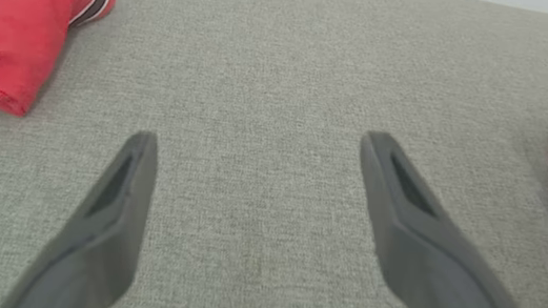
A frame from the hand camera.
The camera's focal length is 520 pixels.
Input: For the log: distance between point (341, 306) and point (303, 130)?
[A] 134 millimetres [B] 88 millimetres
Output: [B]
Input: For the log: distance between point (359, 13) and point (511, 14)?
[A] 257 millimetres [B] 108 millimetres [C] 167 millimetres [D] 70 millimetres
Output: [C]
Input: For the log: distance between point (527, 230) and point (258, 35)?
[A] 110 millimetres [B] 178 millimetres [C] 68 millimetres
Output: [B]
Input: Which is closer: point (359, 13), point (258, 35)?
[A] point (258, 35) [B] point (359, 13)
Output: [A]
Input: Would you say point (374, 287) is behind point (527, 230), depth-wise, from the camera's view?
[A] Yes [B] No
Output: [B]
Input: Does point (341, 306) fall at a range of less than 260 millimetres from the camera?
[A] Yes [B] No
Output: [A]
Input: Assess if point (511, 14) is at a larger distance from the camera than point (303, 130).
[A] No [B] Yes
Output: [B]
